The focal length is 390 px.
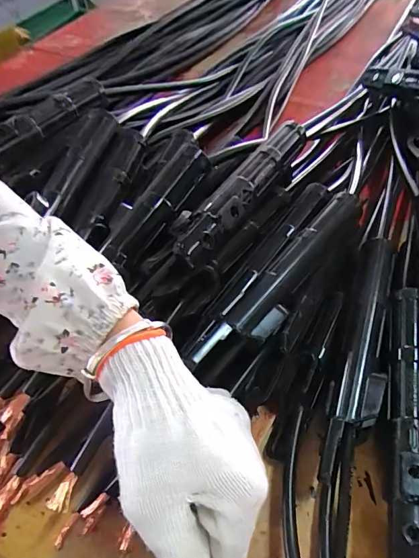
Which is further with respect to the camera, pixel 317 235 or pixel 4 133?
pixel 4 133

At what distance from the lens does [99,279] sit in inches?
8.62

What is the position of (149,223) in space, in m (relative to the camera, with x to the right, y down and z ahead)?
(-0.043, -0.037, 0.306)

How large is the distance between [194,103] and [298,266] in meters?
0.37

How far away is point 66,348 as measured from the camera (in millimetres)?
202

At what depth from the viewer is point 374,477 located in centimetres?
25.7

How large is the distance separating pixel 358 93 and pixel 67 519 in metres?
0.61

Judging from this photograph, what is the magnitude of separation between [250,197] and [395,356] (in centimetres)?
16.2

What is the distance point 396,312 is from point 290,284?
0.277 feet

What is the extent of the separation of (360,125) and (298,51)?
0.25m

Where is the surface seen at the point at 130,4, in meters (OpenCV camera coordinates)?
(-0.152, -0.535, 0.934)

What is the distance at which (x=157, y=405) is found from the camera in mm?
183

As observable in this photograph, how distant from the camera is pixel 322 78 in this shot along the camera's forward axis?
2.175 feet

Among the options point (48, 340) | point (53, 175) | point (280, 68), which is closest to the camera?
point (48, 340)

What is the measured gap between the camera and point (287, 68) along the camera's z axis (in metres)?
0.65

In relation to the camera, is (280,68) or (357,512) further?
(280,68)

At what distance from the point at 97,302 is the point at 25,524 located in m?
0.19

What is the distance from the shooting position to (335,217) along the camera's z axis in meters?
0.32

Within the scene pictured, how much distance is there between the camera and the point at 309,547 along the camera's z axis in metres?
0.23

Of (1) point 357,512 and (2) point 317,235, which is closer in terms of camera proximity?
(1) point 357,512

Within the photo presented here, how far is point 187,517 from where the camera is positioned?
0.17m

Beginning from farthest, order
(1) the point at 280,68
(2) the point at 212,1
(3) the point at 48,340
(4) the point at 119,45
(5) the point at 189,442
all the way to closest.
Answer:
1. (2) the point at 212,1
2. (4) the point at 119,45
3. (1) the point at 280,68
4. (3) the point at 48,340
5. (5) the point at 189,442

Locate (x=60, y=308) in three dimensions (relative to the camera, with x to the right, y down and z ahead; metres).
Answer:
(-0.072, 0.017, 0.198)
